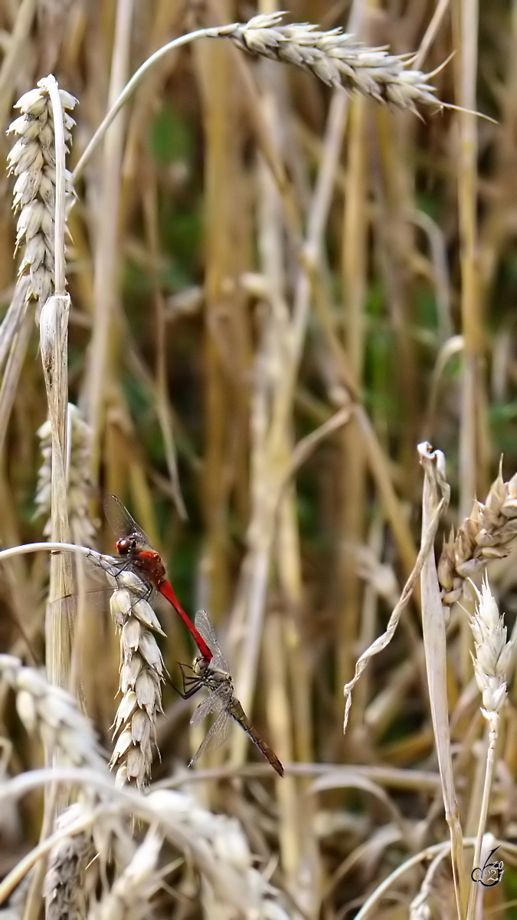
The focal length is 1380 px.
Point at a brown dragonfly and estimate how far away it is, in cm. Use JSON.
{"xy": [218, 696], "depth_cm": 37.1}
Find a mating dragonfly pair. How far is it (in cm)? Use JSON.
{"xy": [201, 635], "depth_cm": 38.4}
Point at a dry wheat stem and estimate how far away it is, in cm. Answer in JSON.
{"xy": [440, 659], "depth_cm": 30.6}
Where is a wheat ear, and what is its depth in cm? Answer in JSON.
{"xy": [37, 185], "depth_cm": 32.0}
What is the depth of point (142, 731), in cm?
30.2
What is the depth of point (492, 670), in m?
0.30
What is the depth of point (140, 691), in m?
0.30
